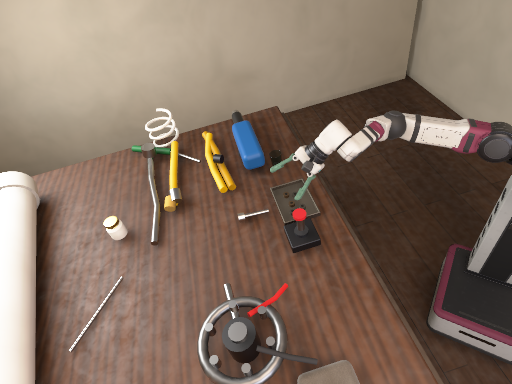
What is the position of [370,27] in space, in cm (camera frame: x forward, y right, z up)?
(282.6, 95.7, 137.5)

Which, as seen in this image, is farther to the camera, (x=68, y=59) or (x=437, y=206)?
(x=68, y=59)

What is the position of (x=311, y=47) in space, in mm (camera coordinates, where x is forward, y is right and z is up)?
(2818, 463, 1205)

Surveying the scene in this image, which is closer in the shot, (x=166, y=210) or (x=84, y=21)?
(x=166, y=210)

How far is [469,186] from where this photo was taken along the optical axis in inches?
88.66

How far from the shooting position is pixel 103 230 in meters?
1.489

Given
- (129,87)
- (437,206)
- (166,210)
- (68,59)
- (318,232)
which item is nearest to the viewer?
(318,232)

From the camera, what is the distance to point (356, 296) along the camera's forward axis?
3.595 ft

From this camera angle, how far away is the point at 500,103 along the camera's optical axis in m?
2.336

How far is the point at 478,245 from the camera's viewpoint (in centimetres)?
149.5

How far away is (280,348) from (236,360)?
0.497ft

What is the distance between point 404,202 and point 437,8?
161.9 centimetres

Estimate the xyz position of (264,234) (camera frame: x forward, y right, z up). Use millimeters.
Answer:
(1328, 33, -167)

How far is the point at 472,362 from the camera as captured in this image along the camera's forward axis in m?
1.562

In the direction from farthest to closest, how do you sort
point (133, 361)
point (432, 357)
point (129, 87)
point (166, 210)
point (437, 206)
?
point (129, 87), point (437, 206), point (432, 357), point (166, 210), point (133, 361)

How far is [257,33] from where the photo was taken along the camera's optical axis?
2.633 m

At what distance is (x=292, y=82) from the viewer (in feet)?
9.828

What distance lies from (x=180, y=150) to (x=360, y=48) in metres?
2.011

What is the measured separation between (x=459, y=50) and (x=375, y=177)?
1.182 m

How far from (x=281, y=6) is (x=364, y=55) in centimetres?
90.8

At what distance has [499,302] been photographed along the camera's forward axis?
149.2cm

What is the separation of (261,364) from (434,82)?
2873mm

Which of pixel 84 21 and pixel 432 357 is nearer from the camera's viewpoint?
pixel 432 357
